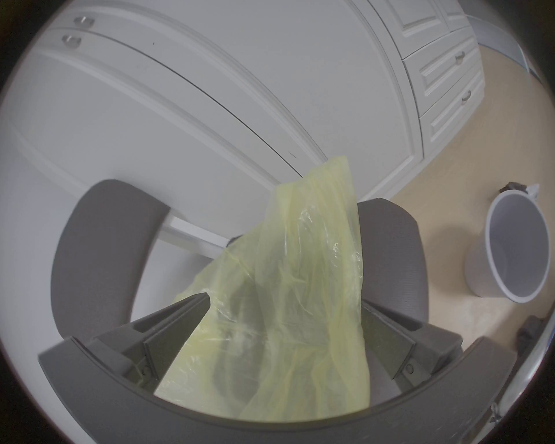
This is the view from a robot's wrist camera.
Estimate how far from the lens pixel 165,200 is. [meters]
0.302

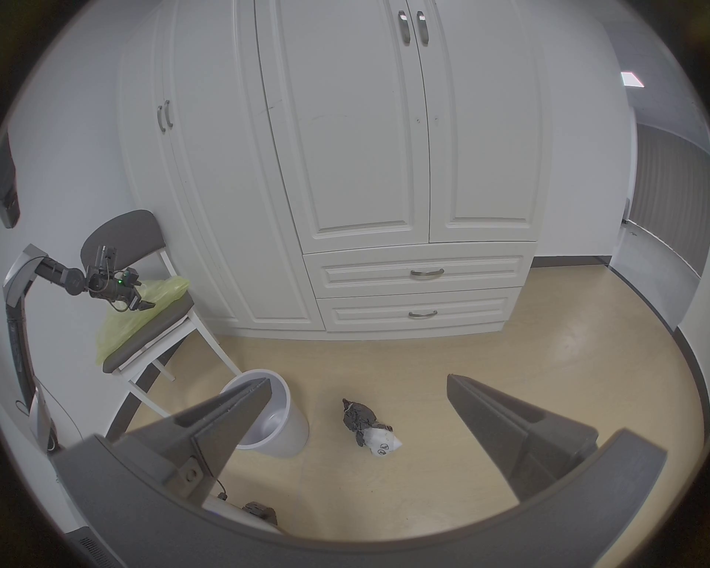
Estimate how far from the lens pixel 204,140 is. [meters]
0.399

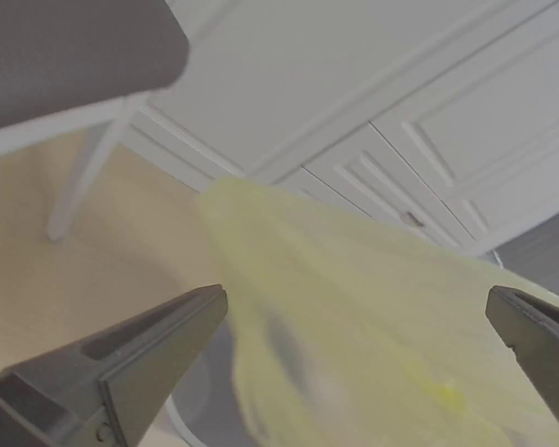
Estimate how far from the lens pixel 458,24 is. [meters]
0.328

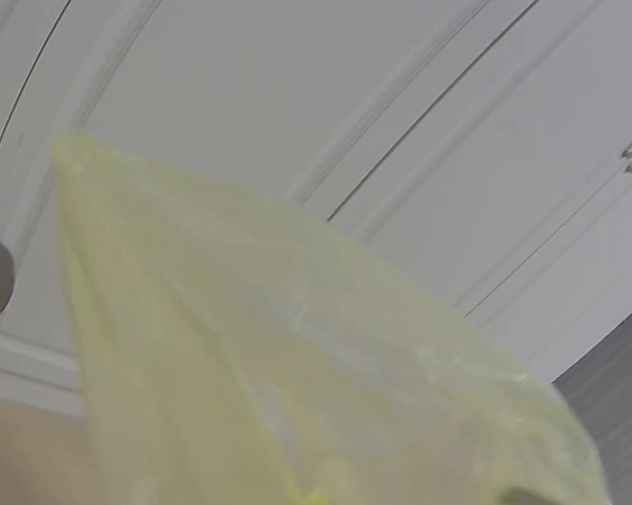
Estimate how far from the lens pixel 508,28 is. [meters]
0.516

